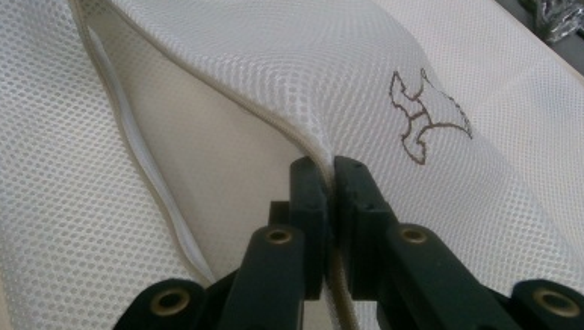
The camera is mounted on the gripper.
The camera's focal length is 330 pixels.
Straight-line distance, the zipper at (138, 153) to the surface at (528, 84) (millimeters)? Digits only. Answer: 343
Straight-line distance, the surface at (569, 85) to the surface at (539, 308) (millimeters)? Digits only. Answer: 368
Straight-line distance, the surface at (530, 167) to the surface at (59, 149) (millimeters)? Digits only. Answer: 331
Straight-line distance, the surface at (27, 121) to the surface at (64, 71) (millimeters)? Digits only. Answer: 34
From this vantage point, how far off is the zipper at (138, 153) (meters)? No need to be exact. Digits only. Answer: 0.19
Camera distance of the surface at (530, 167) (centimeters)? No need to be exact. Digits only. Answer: 26
